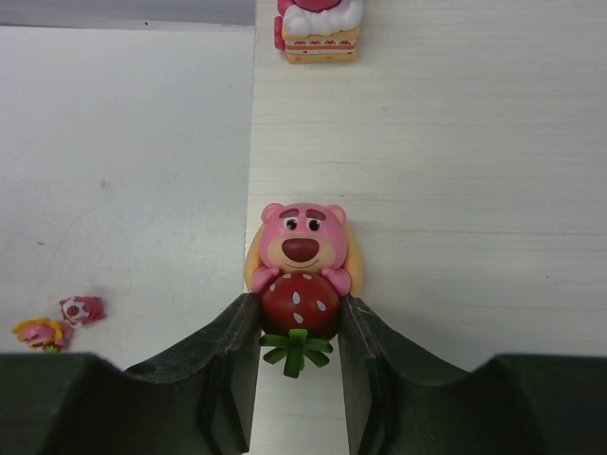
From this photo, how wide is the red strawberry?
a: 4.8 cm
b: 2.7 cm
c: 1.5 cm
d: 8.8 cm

b

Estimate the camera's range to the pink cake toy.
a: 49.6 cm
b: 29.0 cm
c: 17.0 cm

c

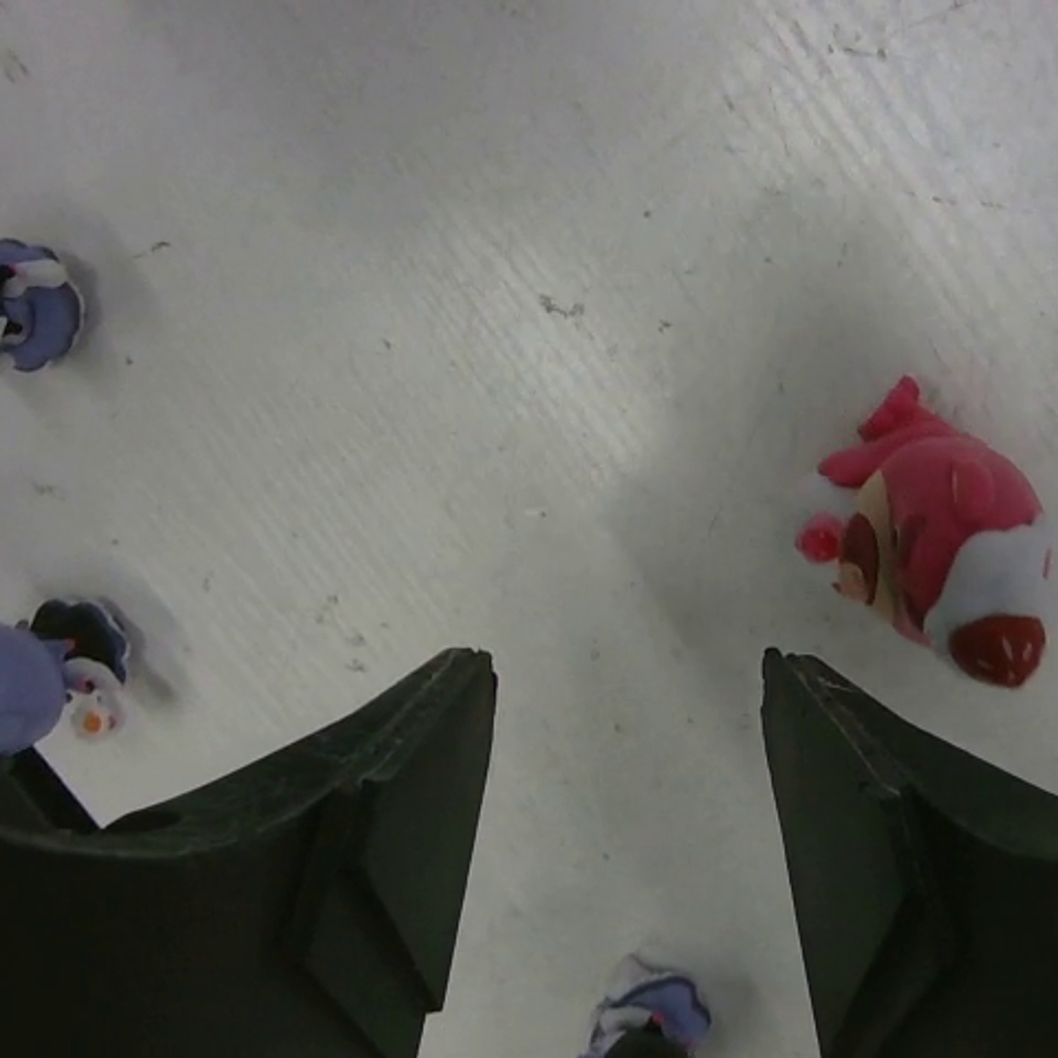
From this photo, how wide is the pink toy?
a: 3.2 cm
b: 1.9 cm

a

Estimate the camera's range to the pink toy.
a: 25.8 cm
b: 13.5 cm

b

